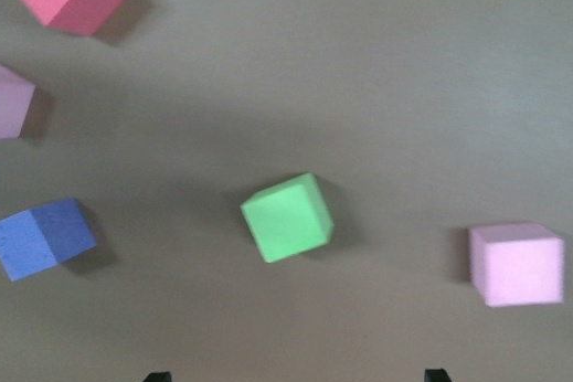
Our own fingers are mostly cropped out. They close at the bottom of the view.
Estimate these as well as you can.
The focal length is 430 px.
How far is the pink foam cube at x=516, y=257 from the fingertips, broken down into sideways, up-down and forward-back (centimeters)?
That's 17.7 centimeters right, 0.3 centimeters up and 20.9 centimeters forward.
How far away from the fingertips is the green block at x=287, y=215 (centimeters)?
About 22.6 centimeters straight-line.
Tell me the end-effector-frame translation to the light blue block at x=40, y=237. Give it in centimeters.
That's 27.1 centimeters left, 1.3 centimeters up and 26.0 centimeters forward.
how much to move the arm left or right and up or down so it lines up with the pink block at x=2, y=94
Give it in centimeters.
30.0 centimeters left and 15.2 centimeters up, then it's aligned.
Would a 20 centimeters advance of the TCP along its approach vector fall short of the pink block at x=2, y=94? Answer yes or no.
Yes
